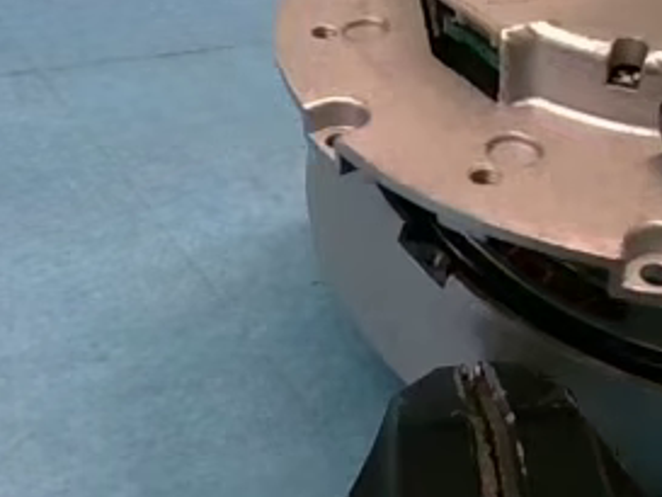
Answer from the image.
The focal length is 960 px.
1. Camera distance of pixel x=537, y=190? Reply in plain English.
Approximately 8.2 centimeters.
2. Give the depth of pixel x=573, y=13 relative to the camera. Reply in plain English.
Close to 9.3 centimeters.
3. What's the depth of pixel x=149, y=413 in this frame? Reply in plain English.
Its depth is about 13.2 centimeters.
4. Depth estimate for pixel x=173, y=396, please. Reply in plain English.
Maybe 13.5 centimeters.
